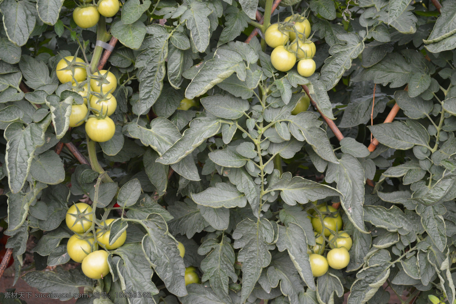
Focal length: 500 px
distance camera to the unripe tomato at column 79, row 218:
0.90 m.
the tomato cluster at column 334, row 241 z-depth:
1.01 m.
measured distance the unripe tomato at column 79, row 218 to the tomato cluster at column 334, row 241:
0.50 m.
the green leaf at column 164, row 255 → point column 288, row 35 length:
0.47 m.
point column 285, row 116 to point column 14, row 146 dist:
0.48 m.
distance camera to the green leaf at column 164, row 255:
0.93 m.
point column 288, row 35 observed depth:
0.92 m.
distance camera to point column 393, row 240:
0.99 m.
